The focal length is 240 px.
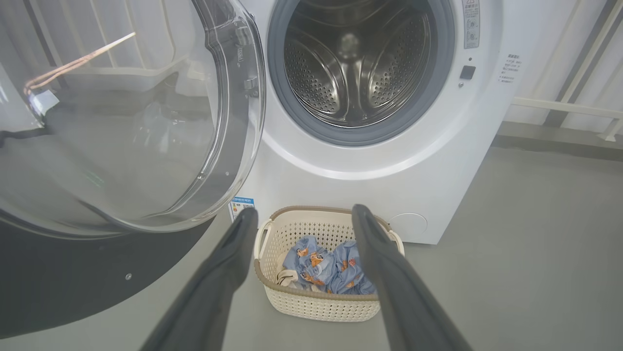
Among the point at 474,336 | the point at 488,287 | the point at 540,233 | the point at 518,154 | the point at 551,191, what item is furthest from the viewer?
the point at 518,154

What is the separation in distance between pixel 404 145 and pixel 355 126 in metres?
0.110

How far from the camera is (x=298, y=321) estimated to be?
0.497m

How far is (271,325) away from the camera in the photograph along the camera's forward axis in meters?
0.491

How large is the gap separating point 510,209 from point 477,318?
19.34 inches

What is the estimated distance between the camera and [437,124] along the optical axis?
48.3cm

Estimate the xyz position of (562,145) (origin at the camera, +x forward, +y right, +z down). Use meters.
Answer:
(1.191, 1.307, -0.134)

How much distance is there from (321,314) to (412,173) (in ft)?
1.122

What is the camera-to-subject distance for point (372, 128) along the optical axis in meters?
0.512

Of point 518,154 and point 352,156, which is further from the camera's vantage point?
point 518,154

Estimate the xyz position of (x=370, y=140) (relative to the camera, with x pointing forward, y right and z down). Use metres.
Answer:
(0.519, 0.132, -0.065)

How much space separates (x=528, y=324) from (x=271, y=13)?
804 millimetres

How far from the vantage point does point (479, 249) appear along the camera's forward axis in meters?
0.671

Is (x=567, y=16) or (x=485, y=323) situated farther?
(x=567, y=16)

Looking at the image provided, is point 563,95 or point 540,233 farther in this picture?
point 563,95

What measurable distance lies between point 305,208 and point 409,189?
247mm

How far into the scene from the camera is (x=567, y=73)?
115.7 cm

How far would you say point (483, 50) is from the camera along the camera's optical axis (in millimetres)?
403

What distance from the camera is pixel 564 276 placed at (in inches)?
23.63

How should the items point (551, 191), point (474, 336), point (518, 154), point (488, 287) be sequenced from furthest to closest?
point (518, 154), point (551, 191), point (488, 287), point (474, 336)

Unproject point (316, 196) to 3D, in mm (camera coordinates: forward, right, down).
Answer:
(597, 19, 64)

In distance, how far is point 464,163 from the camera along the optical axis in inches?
19.96

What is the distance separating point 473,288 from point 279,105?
0.618 m
